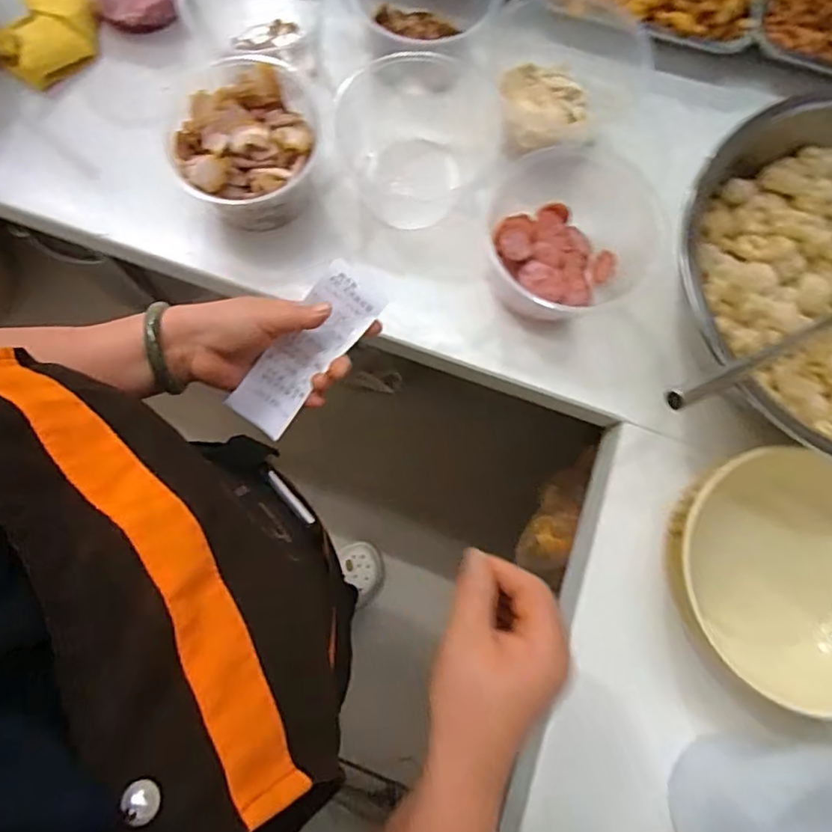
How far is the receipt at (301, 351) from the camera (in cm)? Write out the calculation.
Endpoints: (370, 270), (245, 421)
Real size ~ 15.9 cm
Size in the image = sqrt((370 - 245)**2 + (421 - 270)**2) = 196 px
Focal length ~ 590 px
Depth = focal length * real size / size in the image = 590 * 15.9 / 196 = 47.9 cm
